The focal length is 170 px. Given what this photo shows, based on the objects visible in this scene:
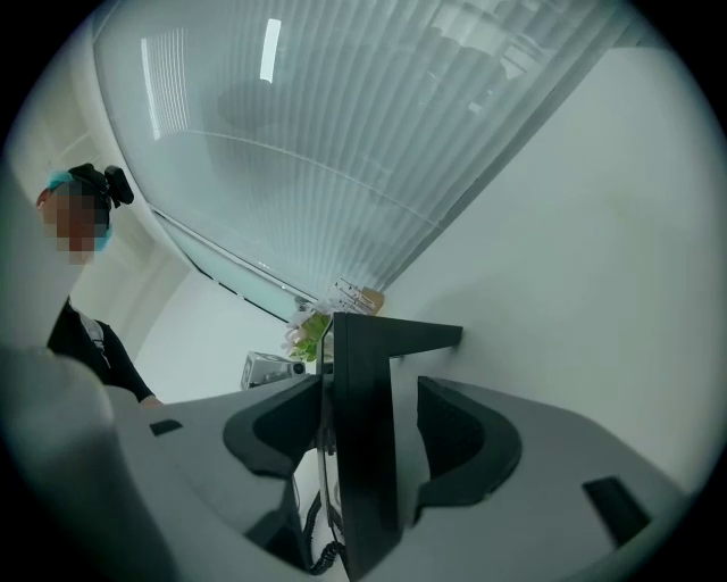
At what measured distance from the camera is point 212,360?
1225 mm

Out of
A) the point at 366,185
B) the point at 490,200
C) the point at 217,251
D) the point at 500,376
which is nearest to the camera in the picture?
the point at 500,376

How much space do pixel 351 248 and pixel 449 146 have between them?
0.31 metres

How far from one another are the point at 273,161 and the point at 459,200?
1.226 feet

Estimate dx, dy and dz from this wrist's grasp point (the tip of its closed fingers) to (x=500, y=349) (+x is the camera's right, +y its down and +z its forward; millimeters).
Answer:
(120, -3, 10)

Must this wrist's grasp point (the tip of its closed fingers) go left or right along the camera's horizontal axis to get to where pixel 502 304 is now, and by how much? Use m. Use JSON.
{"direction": "right", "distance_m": 0.130}

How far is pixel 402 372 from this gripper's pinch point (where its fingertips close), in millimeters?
161

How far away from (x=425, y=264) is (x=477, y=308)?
6.38 inches

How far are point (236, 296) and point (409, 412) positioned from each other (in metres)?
1.90

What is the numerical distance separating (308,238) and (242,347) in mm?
1486

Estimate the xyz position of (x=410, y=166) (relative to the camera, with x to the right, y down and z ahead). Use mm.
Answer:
(73, -195, 233)

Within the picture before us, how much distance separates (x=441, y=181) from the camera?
23.4 cm

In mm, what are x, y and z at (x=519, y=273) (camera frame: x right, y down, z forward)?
(136, -14, 120)

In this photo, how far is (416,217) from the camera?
0.31m

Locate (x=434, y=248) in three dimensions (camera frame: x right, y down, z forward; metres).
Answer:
(0.126, -0.074, 0.292)

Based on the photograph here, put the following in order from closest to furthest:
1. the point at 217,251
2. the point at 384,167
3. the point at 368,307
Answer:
the point at 384,167 < the point at 368,307 < the point at 217,251

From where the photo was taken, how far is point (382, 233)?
1.215 ft

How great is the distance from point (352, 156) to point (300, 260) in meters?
0.40

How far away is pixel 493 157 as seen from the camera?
6.70 inches

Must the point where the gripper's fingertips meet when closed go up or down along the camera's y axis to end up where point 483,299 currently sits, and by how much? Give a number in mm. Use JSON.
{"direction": "up", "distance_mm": 43}

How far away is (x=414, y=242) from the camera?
36.0 cm

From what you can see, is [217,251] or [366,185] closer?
[366,185]

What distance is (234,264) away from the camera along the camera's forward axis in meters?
0.76

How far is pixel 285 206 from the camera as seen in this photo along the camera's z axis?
38.6 centimetres

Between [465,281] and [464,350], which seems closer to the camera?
[464,350]

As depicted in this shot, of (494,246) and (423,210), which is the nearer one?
(494,246)

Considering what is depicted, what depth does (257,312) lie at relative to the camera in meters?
1.51
